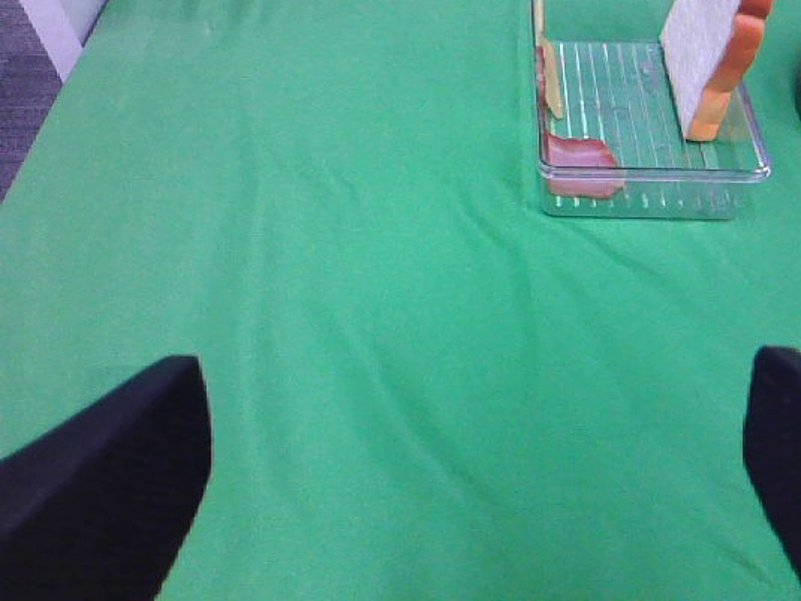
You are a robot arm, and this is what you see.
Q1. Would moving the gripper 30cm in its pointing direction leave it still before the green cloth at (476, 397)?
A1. no

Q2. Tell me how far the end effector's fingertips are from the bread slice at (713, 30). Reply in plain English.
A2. Straight-line range from the fingertips to the bread slice at (713, 30): 39.9cm.

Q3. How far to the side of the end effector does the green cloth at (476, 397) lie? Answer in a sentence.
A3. I need to move sideways to line up with the green cloth at (476, 397), and the move is 0.4cm to the right.

